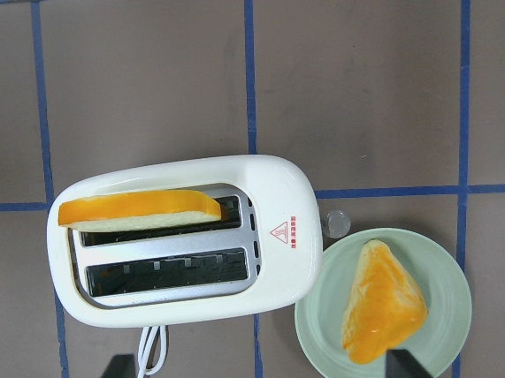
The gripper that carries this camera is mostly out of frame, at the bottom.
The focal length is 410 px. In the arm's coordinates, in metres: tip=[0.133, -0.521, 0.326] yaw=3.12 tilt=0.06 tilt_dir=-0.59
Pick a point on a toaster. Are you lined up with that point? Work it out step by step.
Toaster: pixel (249, 262)
Going straight down, the gripper lands at: (254, 272)
Error right in the picture ≈ -0.004 m
Error up in the picture ≈ 0.008 m
Picture right, in the arm's axes = (cos(yaw), sin(yaw)) = (cos(3.12), sin(3.12)) = (-1.000, 0.022)
Picture up, in the arm's axes = (-sin(yaw), cos(yaw)) = (-0.022, -1.000)
Move = error right × picture right + error up × picture up = -0.004 × (-1.000, 0.022) + 0.008 × (-0.022, -1.000) = (0.004, -0.008) m
Target = tip + move = (0.133, -0.521) + (0.004, -0.008) = (0.137, -0.529) m
Distance to move = √(0.004² + (-0.008)²) = 0.009 m
Lined up (within 0.02 m)? 0.009 < 0.02, so yes
